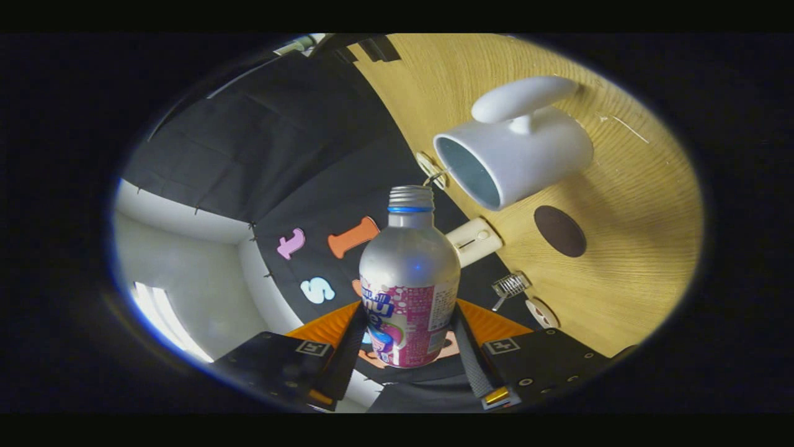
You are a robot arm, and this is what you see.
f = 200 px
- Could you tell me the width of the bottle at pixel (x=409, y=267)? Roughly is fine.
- approx. 6 cm
